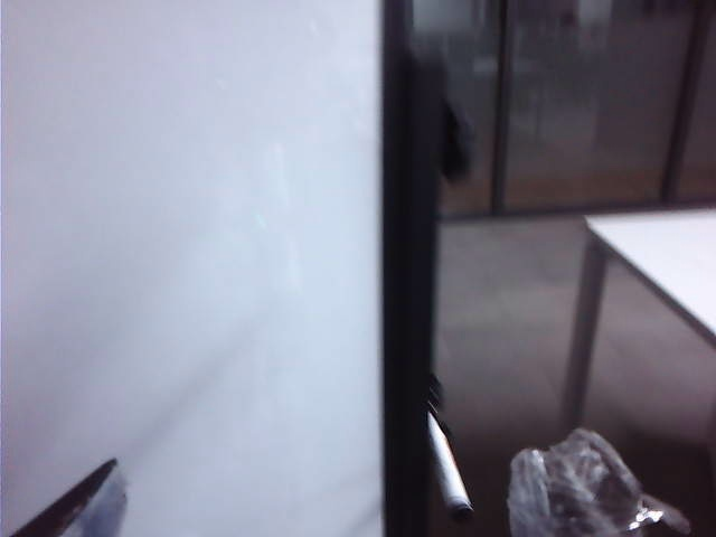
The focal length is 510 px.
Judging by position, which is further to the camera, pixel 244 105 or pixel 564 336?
pixel 564 336

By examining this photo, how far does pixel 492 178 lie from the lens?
2.923m

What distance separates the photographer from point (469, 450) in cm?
150.7

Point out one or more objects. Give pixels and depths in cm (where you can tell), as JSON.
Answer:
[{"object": "white tabletop", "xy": [661, 253], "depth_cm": 94.7}, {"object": "marker pen", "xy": [446, 465], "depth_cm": 38.5}, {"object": "crumpled clear plastic bag", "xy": [582, 487]}, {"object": "brown floor", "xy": [505, 335], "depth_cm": 202.8}]

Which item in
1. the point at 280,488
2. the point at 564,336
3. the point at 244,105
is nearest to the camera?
the point at 244,105

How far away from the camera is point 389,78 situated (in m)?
0.298

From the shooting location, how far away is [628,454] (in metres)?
1.448

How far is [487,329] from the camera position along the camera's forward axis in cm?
206.7

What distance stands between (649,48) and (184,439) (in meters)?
3.073

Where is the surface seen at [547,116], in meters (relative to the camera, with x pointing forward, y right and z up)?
(2.796, 1.003, 0.821)

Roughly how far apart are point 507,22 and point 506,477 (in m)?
2.186

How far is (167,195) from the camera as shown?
1.014 ft

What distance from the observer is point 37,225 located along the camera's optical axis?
0.306 meters

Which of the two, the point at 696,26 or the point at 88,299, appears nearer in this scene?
the point at 88,299

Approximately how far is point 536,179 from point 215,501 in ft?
9.366

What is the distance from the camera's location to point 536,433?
1.556 m

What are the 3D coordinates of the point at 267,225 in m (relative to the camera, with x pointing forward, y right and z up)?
(0.324, -0.062, 0.026)

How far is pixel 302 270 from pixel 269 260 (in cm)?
2.3
